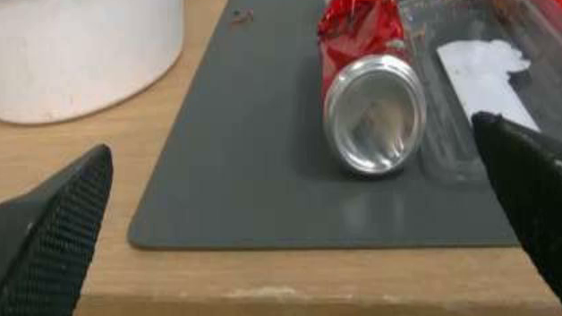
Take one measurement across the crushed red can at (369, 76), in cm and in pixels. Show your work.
Physical size ≈ 5.0 cm
Edge pixels: (322, 79), (416, 74)
Size in the image = √((416 - 322)² + (79 - 74)²) = 94 px
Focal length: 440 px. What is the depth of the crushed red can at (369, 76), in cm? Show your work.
Distance from the camera = focal length × physical size / size in the image = 440 × 5.0 / 94 = 23.4 cm
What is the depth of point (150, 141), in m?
0.317
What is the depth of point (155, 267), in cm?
22.3
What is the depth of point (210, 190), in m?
0.262
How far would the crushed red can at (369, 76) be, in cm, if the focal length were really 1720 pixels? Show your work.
Distance from the camera = focal length × physical size / size in the image = 1720 × 5.0 / 94 = 91.5 cm
